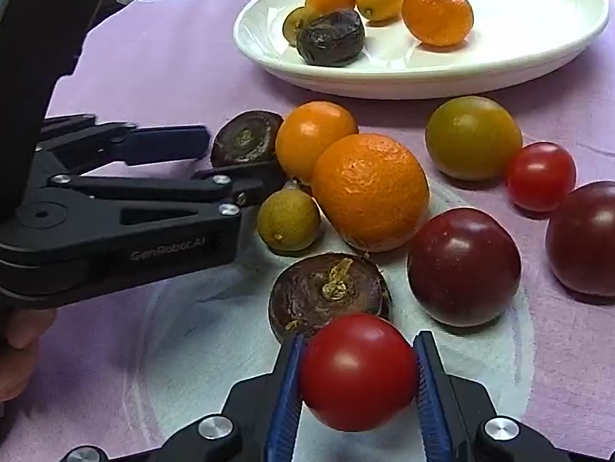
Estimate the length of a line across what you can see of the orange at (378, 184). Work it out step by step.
Real size ≈ 3.8 cm
Edge pixels: (332, 224), (413, 156)
Apparent size = √((413 − 332)² + (224 − 156)²) = 106 px
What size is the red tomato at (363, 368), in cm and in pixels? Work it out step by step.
Real size ≈ 2.9 cm
Edge pixels: (313, 411), (401, 336)
Apparent size = √((401 − 313)² + (411 − 336)²) = 116 px
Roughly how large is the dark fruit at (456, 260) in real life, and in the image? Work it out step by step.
Real size ≈ 3.8 cm
Edge pixels: (422, 226), (504, 309)
Apparent size = √((504 − 422)² + (309 − 226)²) = 117 px
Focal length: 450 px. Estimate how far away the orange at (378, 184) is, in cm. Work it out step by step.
Distance = focal length × real size / apparent size = 450 × 3.8 / 106 = 16.1 cm
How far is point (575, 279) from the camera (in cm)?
13.7
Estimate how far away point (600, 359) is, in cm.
13.1
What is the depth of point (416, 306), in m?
0.159
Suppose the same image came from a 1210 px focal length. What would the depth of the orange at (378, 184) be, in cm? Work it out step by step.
Distance = focal length × real size / apparent size = 1210 × 3.8 / 106 = 43.4 cm
